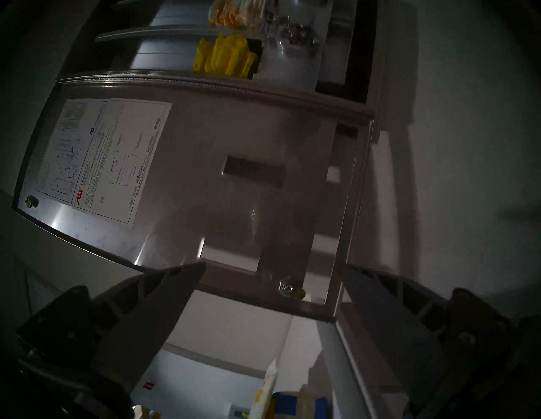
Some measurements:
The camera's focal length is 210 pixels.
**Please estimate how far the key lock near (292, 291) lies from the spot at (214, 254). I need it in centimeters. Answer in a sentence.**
The spot at (214, 254) lies at a distance from the key lock near (292, 291) of about 11.8 cm.

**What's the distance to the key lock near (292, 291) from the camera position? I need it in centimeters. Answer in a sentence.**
The range from the camera to the key lock near (292, 291) is 27.0 cm.

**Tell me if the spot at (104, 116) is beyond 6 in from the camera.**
yes

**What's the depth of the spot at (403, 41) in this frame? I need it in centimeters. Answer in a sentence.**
The spot at (403, 41) has a depth from the camera of 32.4 cm.

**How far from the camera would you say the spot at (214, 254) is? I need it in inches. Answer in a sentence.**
Looking through the camera, the spot at (214, 254) is about 11.1 in away.

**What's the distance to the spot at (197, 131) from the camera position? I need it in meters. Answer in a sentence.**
In this image, the depth of the spot at (197, 131) is roughly 0.306 m.

